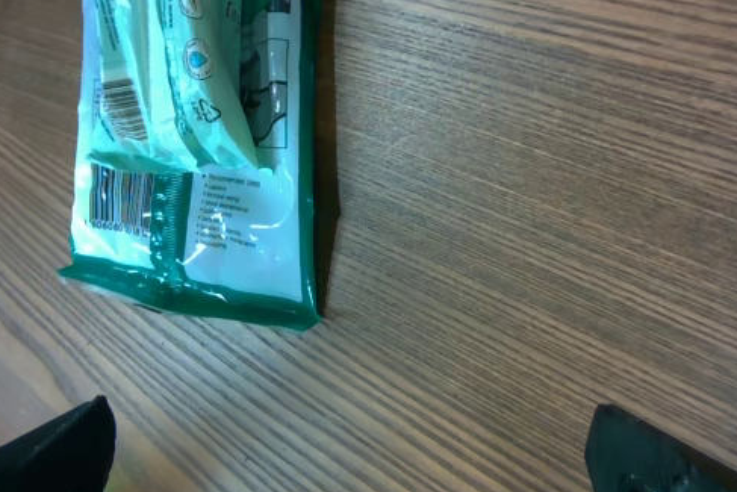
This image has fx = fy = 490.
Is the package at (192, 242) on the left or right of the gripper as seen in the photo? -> left
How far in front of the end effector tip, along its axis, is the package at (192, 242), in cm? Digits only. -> 12.1
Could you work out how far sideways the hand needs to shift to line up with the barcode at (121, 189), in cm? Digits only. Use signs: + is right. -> -10.7
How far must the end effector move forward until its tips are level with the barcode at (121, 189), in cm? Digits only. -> 14.4
